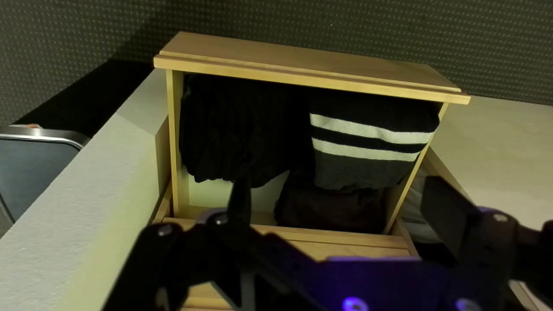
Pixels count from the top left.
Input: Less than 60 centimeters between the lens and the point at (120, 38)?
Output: no
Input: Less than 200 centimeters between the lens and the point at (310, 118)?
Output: yes
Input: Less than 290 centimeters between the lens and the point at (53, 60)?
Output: yes
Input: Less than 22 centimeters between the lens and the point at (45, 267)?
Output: no
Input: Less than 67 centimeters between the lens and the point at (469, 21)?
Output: no
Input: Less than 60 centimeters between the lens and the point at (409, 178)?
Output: no
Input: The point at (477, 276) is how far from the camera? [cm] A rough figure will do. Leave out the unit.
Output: 8
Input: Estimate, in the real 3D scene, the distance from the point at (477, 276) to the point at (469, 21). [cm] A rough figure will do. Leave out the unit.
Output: 151
